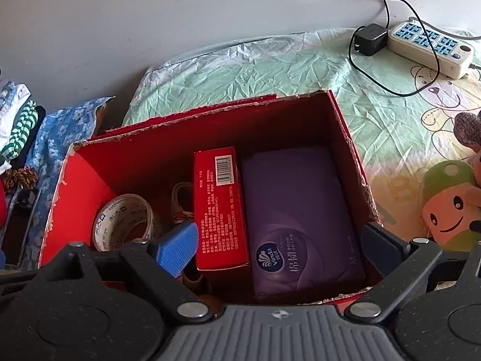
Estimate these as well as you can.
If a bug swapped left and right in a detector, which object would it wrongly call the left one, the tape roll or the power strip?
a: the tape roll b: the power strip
b
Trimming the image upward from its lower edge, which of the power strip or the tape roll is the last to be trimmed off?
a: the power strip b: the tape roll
a
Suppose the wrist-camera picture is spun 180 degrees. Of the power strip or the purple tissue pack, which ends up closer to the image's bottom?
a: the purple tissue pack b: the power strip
b
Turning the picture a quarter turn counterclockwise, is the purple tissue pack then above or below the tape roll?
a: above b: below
a
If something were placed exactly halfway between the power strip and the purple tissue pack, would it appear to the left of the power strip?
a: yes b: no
a
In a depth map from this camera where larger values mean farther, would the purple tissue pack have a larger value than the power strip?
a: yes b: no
b
